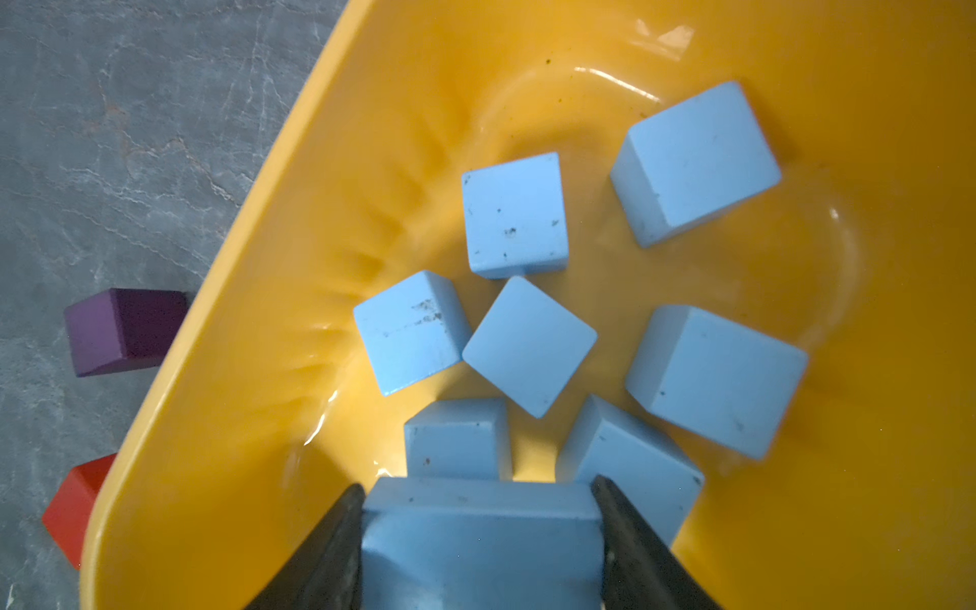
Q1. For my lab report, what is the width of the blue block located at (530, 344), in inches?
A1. 1.2 inches

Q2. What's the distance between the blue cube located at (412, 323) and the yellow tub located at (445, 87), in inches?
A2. 2.9 inches

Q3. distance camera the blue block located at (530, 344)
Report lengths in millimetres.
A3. 100 millimetres

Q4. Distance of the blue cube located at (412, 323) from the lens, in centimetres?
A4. 10.9 centimetres

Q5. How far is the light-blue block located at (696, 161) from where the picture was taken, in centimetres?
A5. 9.2 centimetres

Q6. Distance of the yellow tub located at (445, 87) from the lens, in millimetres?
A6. 112 millimetres

